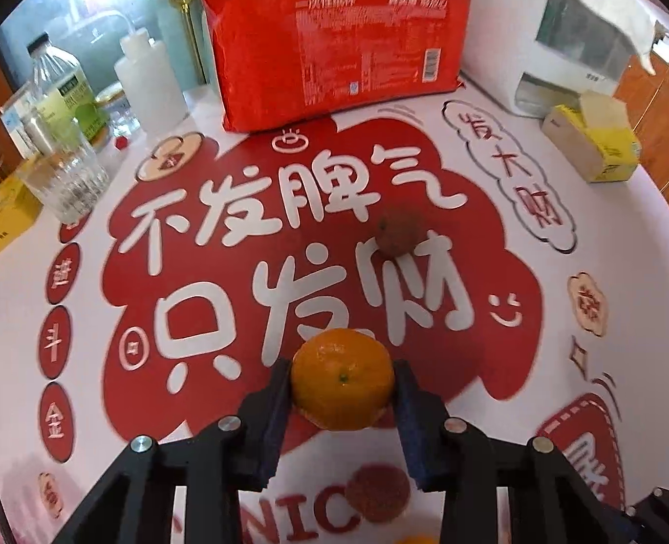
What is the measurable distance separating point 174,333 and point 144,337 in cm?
2.5

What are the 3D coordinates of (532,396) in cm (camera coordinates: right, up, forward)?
(13.0, -7.9, 15.3)

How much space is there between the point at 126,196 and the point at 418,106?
322 mm

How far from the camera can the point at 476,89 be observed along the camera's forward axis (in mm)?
335

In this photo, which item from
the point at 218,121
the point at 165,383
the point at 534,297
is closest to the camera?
the point at 165,383

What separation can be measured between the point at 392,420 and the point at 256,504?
0.092m

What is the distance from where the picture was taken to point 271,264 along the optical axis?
0.649ft

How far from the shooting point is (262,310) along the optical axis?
182mm

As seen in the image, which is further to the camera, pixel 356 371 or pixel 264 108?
pixel 264 108

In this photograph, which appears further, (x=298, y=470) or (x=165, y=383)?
(x=165, y=383)

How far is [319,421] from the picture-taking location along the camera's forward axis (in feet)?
0.331

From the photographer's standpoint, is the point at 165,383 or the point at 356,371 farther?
the point at 165,383

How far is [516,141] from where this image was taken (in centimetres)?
27.9

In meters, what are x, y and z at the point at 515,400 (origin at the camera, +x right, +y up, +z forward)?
(0.115, -0.079, 0.153)

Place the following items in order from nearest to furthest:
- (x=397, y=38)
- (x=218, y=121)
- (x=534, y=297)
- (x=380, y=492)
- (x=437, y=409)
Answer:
(x=437, y=409), (x=380, y=492), (x=534, y=297), (x=397, y=38), (x=218, y=121)

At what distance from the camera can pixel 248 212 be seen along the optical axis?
0.718 ft

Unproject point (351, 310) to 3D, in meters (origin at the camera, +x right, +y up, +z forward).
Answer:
(0.010, -0.023, 0.183)

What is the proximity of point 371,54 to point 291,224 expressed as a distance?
7.37 inches

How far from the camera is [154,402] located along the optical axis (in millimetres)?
152

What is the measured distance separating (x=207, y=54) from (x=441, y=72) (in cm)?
27.2

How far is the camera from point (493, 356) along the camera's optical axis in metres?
0.167

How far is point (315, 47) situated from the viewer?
206 mm

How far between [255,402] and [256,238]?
0.455ft
